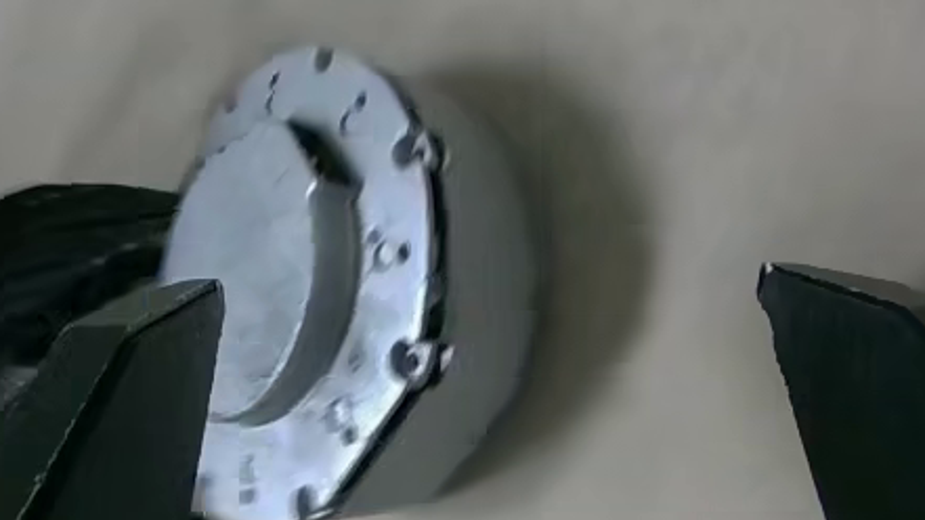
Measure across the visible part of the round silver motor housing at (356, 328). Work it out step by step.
Physical span ≈ 8.9 cm
Edge pixels: (315, 50), (384, 508)
Span in pixels = √((384 - 315)² + (508 - 50)²) = 463 px
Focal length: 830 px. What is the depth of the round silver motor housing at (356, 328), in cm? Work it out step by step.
Distance from the camera = focal length · physical span / span in pixels = 830 · 8.9 / 463 = 16.0 cm
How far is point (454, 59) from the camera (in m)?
0.185
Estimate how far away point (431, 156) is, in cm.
13.9
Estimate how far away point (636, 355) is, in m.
0.142
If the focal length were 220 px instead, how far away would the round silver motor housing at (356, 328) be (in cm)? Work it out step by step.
Distance from the camera = focal length · physical span / span in pixels = 220 · 8.9 / 463 = 4.2 cm
